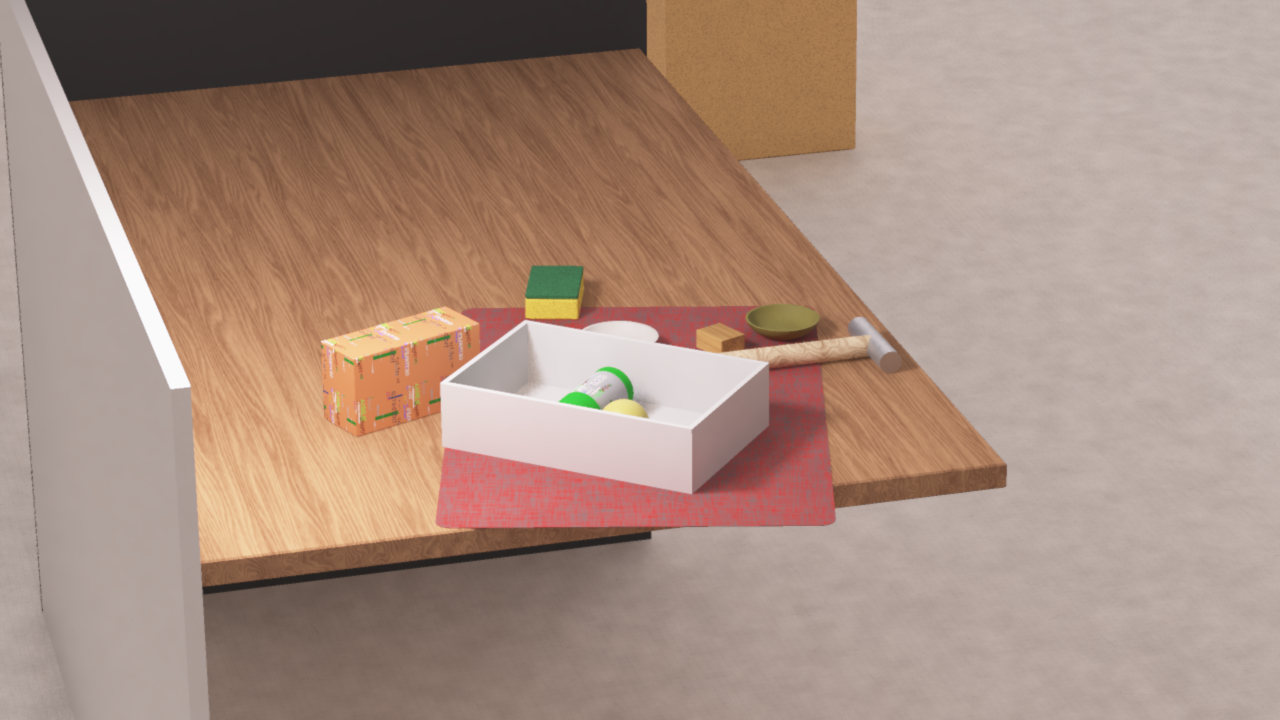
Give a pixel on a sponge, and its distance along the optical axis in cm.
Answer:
[554, 292], 461.9 cm

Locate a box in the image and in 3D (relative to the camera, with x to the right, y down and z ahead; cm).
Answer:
[394,369], at (-26.9, 1.0, 431.7)

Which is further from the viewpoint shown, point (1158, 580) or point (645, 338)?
point (1158, 580)

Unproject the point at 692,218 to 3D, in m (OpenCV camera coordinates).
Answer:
(0.066, -0.177, 4.937)

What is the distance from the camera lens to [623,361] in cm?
437.9

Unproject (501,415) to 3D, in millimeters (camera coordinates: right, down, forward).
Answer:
(-149, 60, 4238)

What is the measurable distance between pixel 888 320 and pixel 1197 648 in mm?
1289

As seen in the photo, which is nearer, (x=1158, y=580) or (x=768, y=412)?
(x=768, y=412)

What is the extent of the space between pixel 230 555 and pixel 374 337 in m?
0.39

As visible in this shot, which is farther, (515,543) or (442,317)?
(442,317)

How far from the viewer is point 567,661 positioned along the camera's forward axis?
5501 millimetres

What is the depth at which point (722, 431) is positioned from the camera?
4214 mm

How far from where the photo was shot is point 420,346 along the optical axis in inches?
170.47

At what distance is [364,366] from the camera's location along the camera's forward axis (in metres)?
4.29

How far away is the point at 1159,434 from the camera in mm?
6211

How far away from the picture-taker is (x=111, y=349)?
441.5cm

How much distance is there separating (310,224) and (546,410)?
2.677 feet

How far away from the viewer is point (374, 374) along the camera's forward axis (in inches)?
169.38

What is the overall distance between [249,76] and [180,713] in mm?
1491
